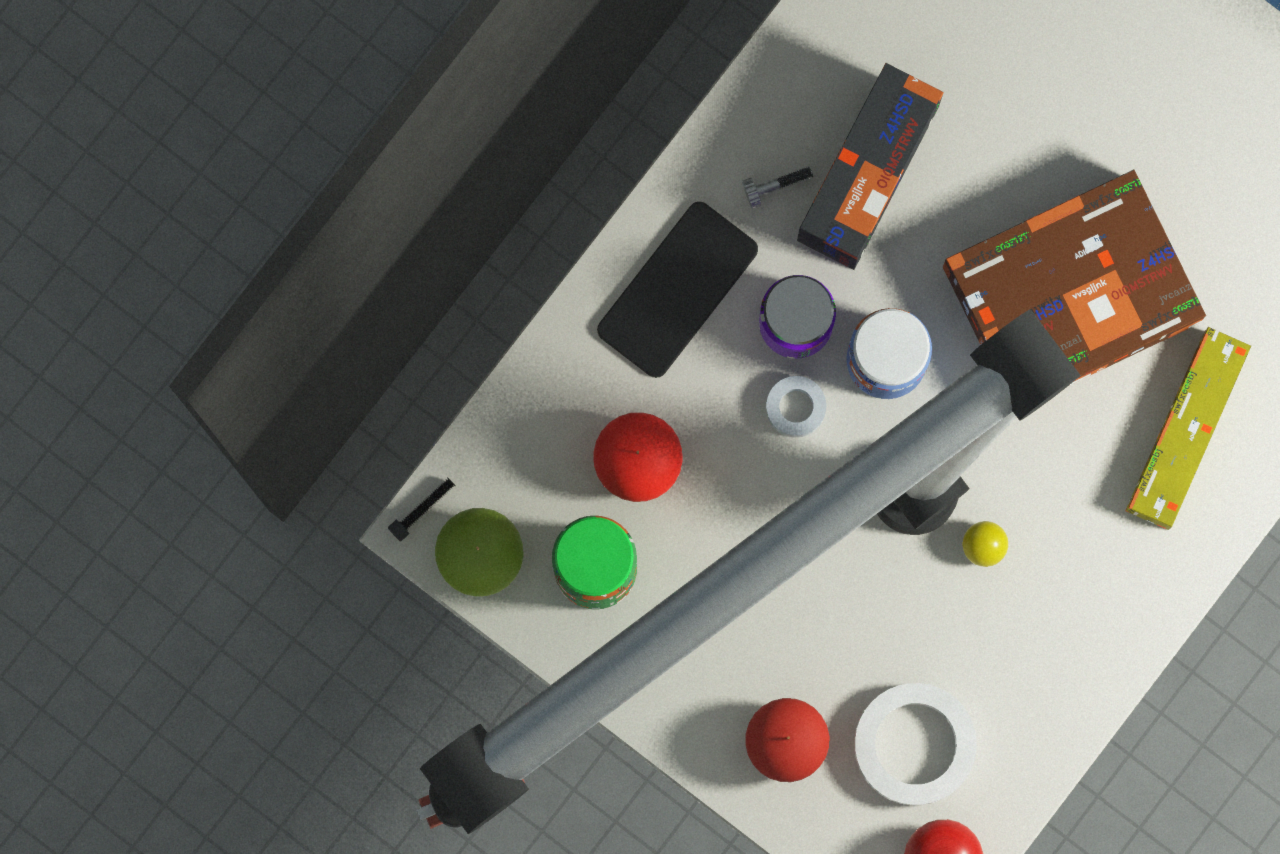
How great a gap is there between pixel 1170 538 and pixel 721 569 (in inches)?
29.84

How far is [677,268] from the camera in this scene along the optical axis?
502.1cm

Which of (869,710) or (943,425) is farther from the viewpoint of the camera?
(869,710)

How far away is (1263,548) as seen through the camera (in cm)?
575.7

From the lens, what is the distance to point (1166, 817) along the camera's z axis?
18.788ft

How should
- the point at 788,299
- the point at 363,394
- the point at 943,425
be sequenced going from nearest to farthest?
the point at 943,425 → the point at 788,299 → the point at 363,394

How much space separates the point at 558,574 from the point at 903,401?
387 mm

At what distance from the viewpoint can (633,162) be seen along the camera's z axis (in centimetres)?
580.2

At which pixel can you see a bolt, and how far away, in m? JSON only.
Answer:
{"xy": [413, 516], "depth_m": 4.992}

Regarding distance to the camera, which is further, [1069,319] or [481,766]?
[1069,319]

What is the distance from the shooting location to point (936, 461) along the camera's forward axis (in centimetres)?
436.3

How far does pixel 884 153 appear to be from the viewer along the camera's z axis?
194.93 inches

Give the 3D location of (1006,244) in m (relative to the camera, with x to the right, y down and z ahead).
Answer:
(0.341, -0.170, 4.970)

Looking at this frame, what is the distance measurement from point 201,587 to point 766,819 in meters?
1.00

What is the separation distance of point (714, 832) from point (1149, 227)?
1053mm

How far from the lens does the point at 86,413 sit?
5.77 m

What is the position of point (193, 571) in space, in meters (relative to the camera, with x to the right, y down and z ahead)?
(-0.481, 0.156, 5.756)

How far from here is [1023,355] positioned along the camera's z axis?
4338 millimetres
